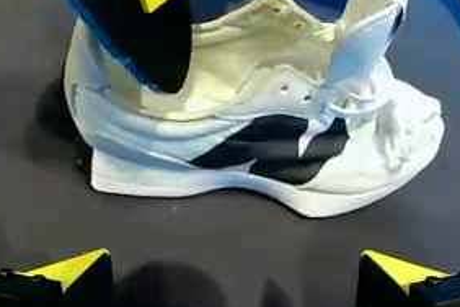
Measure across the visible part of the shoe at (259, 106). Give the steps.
True size ≈ 13.2 cm
Edges: (236, 11), (283, 203)
Size in pixels = √((283 − 236)² + (203 − 11)²) = 198 px
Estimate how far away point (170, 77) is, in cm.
16.6
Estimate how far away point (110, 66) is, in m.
0.166
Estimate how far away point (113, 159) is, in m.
0.209
